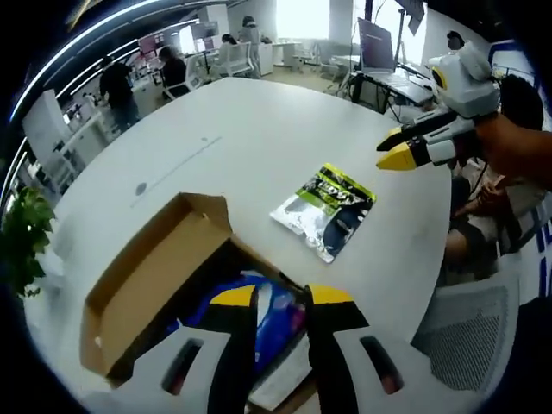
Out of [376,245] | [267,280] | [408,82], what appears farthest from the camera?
[408,82]

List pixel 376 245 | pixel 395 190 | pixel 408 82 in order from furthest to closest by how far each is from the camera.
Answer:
1. pixel 408 82
2. pixel 395 190
3. pixel 376 245

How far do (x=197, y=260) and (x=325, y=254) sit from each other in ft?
0.563

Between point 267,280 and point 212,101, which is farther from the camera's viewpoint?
point 212,101

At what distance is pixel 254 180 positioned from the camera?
1.115ft

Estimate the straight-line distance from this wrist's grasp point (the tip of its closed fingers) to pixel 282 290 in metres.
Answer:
0.067

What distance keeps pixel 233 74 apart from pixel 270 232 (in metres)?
2.927

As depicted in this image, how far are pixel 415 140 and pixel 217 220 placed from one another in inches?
9.50

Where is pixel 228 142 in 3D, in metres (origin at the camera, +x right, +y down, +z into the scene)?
(-0.133, -0.155, 0.419)

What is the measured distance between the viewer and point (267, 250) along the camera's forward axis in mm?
259

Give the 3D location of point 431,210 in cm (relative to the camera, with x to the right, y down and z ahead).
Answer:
(30.8, 1.1, 28.4)

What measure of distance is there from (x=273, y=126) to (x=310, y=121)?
104mm

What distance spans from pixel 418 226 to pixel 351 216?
0.462 feet

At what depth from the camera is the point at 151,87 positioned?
1.738 m

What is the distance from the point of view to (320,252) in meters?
0.254

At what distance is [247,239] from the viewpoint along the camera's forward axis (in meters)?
0.270

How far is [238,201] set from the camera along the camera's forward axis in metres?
0.313

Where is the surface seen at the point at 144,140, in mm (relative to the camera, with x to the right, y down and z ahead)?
(-505, -238, 491)

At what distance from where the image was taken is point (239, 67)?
221.7 cm

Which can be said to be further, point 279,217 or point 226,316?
point 279,217

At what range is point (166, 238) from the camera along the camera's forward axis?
25.2 cm

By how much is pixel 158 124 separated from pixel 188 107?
5.83 inches

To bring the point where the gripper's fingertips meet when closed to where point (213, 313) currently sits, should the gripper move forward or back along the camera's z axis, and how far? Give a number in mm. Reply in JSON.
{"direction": "back", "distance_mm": 51}

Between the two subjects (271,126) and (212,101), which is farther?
(212,101)

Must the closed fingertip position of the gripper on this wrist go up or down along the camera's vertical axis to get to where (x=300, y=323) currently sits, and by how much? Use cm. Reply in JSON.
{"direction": "down", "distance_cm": 7.8}

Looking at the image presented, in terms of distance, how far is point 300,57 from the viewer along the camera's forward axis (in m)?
3.272

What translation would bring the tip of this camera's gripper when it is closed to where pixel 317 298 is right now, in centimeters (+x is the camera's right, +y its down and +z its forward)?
(2.1, 0.0, -3.7)
